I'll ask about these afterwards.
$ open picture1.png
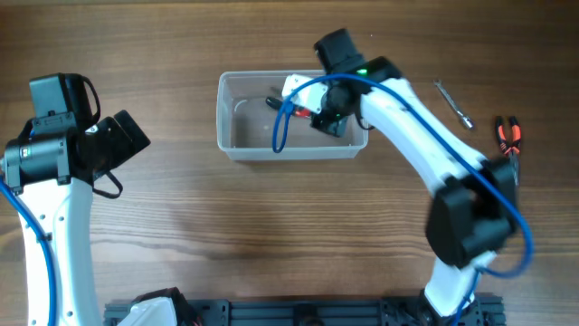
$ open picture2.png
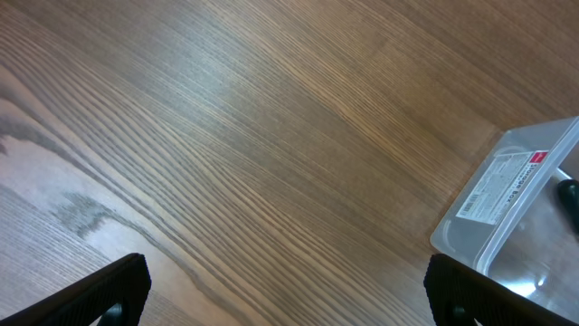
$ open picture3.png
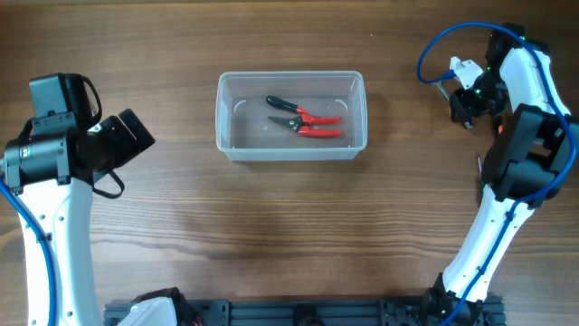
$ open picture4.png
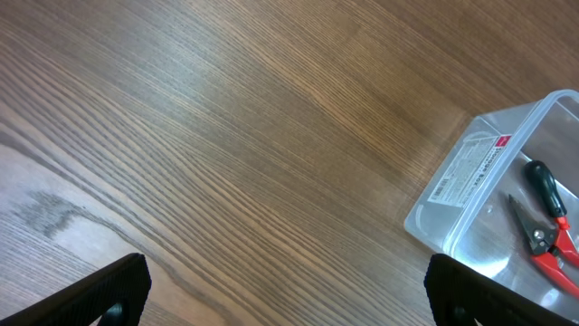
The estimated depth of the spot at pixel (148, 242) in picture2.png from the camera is 0.312 m.
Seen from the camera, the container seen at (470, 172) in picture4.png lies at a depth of 0.269 m.
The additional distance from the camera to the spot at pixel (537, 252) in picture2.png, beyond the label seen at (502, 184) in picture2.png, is 0.070 m.
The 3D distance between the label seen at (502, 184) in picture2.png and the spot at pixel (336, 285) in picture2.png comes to 0.191 m.
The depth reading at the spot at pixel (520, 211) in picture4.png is 0.350 m.
